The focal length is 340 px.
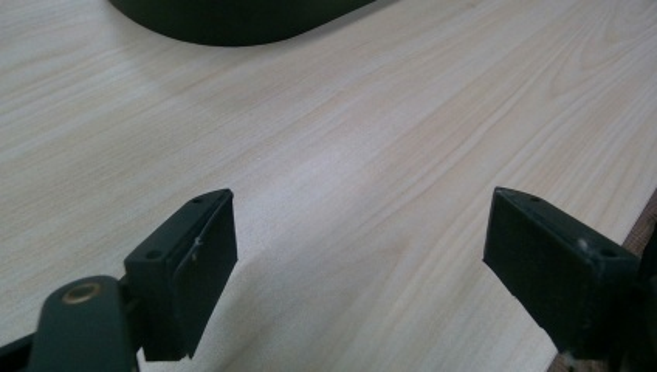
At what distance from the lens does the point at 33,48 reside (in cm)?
15.5

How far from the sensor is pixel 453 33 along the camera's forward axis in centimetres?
20.9

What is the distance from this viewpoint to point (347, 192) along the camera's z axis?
0.148m

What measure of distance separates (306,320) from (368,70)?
5.15 inches

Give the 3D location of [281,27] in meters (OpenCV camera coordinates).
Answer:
(-0.025, -0.083, 0.175)

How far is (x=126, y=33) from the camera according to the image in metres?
0.168

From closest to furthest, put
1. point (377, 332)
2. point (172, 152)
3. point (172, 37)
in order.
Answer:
point (377, 332)
point (172, 152)
point (172, 37)

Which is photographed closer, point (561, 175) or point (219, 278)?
point (219, 278)

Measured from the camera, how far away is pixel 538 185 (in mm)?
166

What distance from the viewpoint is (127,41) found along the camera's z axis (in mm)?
166

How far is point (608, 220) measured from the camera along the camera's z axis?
0.162 meters

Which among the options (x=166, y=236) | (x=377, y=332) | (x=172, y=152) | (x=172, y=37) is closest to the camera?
(x=166, y=236)

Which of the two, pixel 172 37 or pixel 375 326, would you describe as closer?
pixel 375 326

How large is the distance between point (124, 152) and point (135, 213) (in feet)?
0.093

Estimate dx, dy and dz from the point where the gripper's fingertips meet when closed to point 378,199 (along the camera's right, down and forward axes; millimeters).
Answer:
(13, -2, 36)

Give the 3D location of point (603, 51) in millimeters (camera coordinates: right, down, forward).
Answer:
(185, -90, 225)

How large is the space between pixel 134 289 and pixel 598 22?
0.321 m

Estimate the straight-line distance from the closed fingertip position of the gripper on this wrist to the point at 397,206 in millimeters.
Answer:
41

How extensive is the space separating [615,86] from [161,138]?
26.6 centimetres

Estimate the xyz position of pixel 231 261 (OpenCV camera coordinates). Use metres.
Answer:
(-0.027, 0.021, 0.093)

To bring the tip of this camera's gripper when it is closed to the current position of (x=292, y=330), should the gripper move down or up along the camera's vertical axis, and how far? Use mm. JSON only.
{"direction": "down", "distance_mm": 44}

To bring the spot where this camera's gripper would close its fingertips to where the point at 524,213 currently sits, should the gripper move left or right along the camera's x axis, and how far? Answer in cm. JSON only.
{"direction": "right", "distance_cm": 3.8}

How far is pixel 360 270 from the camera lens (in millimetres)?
134

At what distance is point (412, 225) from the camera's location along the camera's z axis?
0.146 meters

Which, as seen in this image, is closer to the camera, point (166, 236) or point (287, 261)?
point (166, 236)

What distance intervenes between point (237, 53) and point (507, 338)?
17.9cm

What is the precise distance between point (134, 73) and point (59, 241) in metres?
0.082
